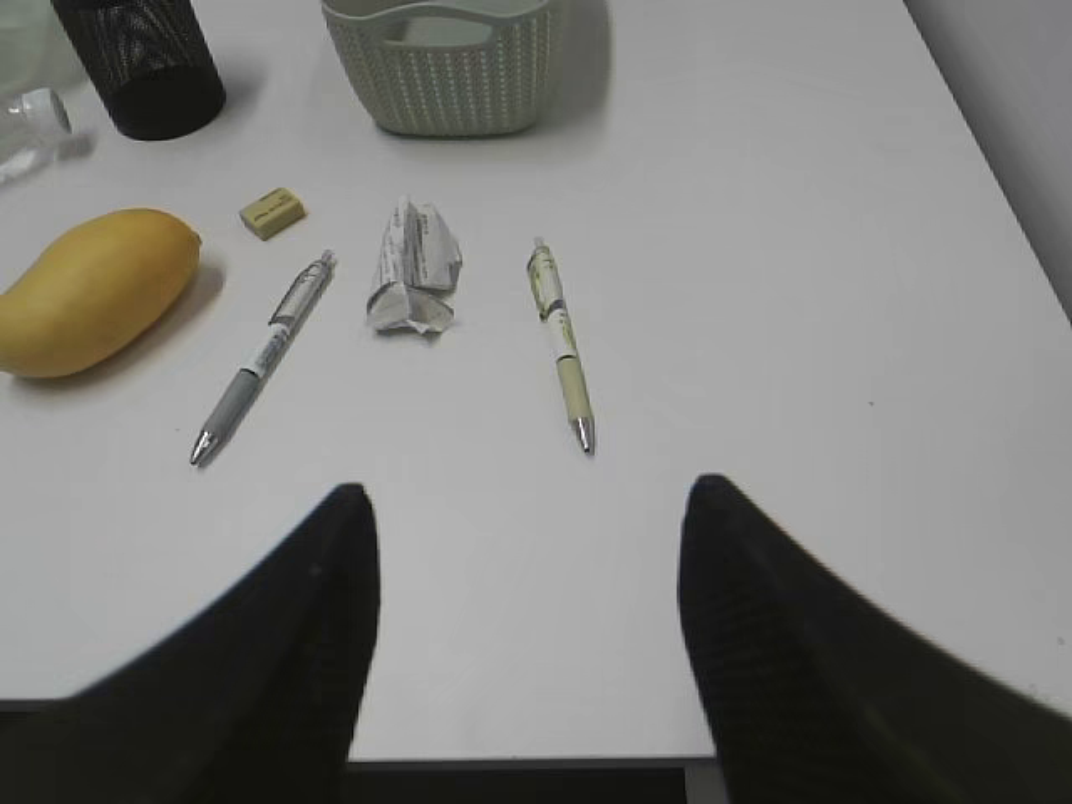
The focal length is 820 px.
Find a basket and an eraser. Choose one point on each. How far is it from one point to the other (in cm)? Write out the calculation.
Basket: pixel (459, 67), depth ≈ 48.7 cm
Eraser: pixel (277, 210), depth ≈ 49.2 cm
Difference in the image plane ≈ 13.7 cm
Depth difference = 49.2 − 48.7 = 0.5 cm
Total distance = √(difference in the image plane² + depth difference²) = √(13.7² + 0.5²) = 13.7 cm
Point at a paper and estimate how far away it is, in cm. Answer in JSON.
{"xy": [419, 267], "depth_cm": 44.3}
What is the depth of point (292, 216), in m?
0.498
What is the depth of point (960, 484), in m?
0.376
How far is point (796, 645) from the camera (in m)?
0.078
